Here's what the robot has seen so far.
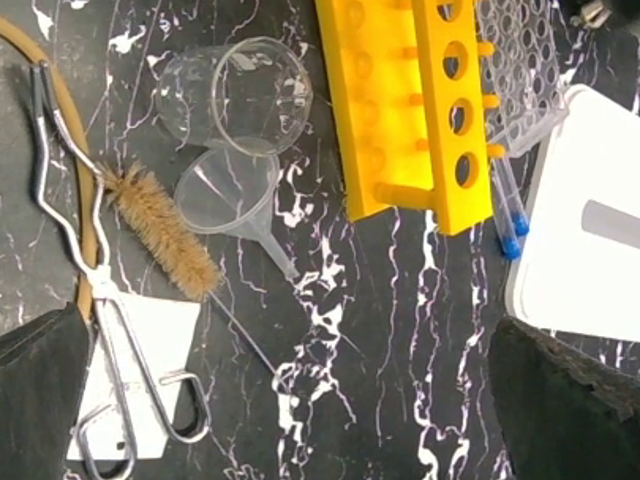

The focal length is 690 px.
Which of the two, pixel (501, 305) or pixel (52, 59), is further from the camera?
Pixel (501, 305)
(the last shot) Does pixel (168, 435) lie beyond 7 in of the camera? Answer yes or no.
Yes
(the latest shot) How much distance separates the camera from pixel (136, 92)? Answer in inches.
Roughly 14.3 in
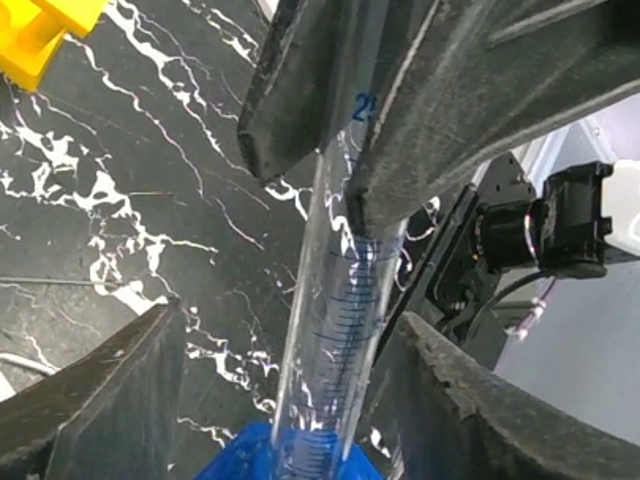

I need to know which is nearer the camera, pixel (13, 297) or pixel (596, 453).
Pixel (596, 453)
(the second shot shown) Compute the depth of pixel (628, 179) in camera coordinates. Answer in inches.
Roughly 20.9 in
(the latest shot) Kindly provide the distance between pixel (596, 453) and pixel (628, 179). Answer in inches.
Roughly 20.0 in
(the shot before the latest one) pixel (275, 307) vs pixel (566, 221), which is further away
Pixel (566, 221)
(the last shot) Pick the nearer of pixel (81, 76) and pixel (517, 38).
Pixel (517, 38)
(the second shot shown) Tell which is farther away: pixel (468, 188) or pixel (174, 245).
Pixel (468, 188)
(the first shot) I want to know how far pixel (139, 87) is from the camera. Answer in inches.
Roughly 14.3 in
